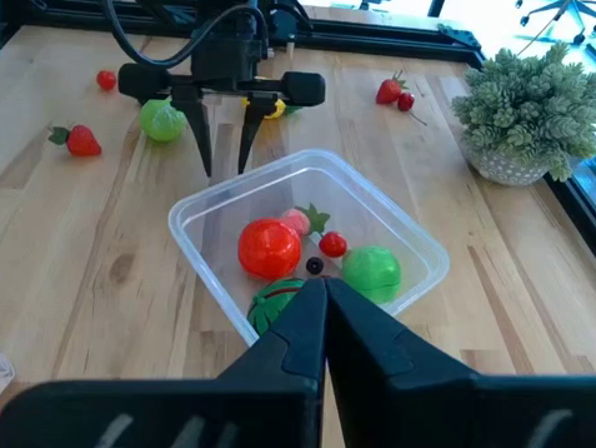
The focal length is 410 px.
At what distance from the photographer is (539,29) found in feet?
11.73

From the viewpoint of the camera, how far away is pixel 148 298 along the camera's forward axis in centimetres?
33.7

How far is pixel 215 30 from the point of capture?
1.129ft

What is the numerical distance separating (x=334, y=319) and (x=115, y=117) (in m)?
0.49

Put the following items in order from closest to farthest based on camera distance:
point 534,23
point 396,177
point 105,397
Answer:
point 105,397 < point 396,177 < point 534,23

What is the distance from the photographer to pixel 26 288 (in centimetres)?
32.7

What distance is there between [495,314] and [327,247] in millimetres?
167

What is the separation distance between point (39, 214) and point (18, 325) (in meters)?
0.12

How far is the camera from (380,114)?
0.57m

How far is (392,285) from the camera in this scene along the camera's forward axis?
0.31 meters

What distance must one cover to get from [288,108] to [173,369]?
0.36 m

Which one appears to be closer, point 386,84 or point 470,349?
point 470,349

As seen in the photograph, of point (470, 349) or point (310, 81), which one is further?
point (310, 81)

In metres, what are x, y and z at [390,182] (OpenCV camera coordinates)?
(0.109, -0.049, 0.477)

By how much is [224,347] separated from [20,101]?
1.363ft

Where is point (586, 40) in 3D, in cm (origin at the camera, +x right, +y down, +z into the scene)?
(250.6, -159.1, 352.0)

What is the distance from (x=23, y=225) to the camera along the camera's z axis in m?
0.37

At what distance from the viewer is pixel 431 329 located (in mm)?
354

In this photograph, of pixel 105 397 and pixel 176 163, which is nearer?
pixel 105 397

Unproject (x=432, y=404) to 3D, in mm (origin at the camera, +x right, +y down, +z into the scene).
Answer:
(14, 19, 43)

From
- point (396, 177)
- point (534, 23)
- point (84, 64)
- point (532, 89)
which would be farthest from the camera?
point (534, 23)

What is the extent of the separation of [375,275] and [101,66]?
0.50m

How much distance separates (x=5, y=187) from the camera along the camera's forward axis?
15.57 inches
